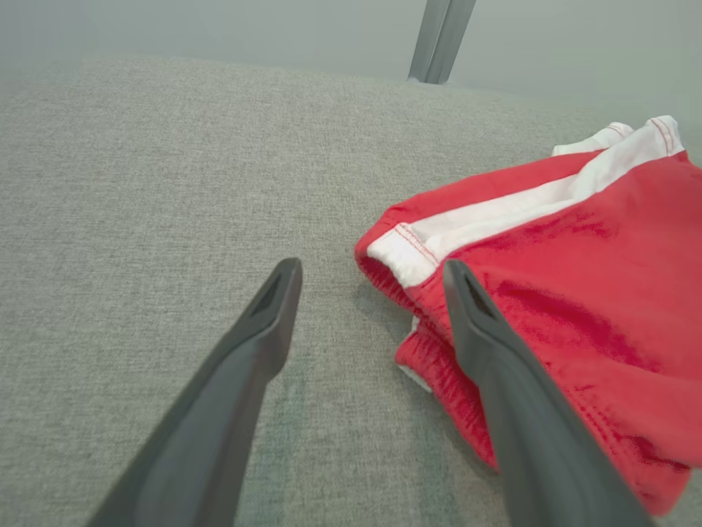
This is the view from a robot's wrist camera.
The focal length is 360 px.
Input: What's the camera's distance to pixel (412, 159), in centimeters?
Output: About 23.3 cm from the camera.
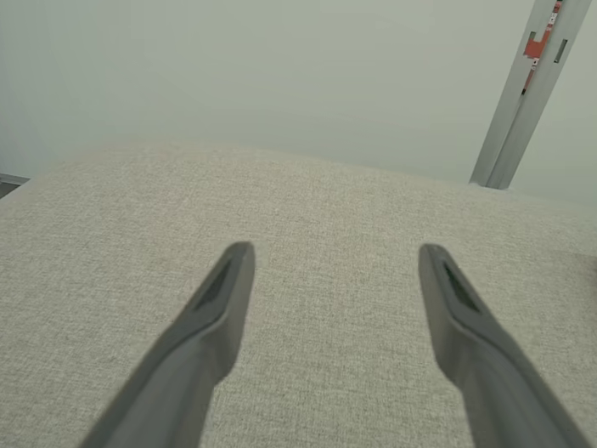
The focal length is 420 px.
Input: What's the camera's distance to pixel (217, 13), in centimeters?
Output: About 68.3 cm from the camera.
